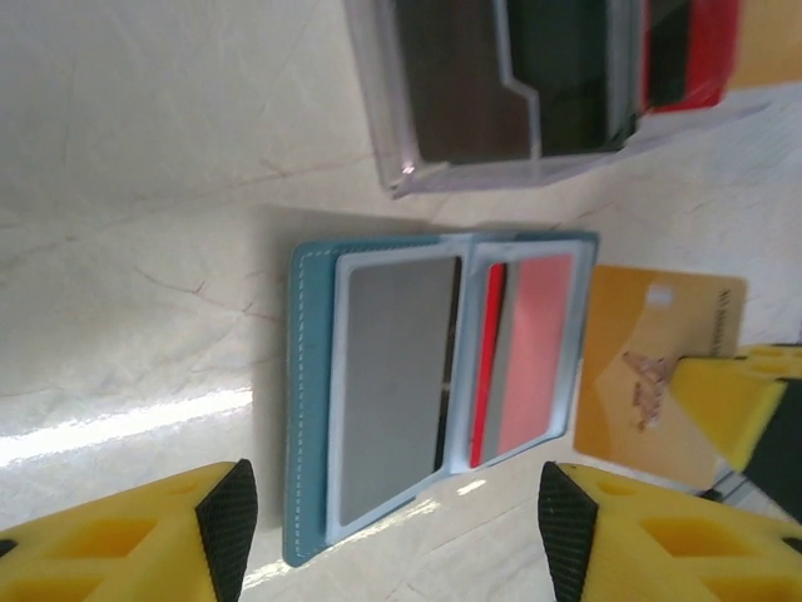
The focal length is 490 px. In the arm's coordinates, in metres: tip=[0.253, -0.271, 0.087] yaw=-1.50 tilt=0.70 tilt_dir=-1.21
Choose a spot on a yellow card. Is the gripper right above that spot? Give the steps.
Yellow card: pixel (652, 364)
Where the gripper would land: (250, 375)
Error right in the image ≈ 0.144 m
Error up in the image ≈ -0.019 m, after correcting for the viewing angle (in raw pixels, the point is above the landing spot)
Image right, in the arm's axes = (cos(yaw), sin(yaw)) = (cos(-1.50), sin(-1.50)) = (0.071, -0.997)
Image up, in the arm's axes = (-sin(yaw), cos(yaw)) = (0.997, 0.071)
Move = error right * image right + error up * image up = 0.144 * (0.071, -0.997) + (-0.019) * (0.997, 0.071) = (-0.009, -0.145) m
New position = tip + move = (0.253, -0.271) + (-0.009, -0.145) = (0.244, -0.416) m
Distance to move = sqrt((-0.009)^2 + (-0.145)^2) = 0.145 m
Lined up (within 0.02 m)? 0.145 >= 0.02, so no
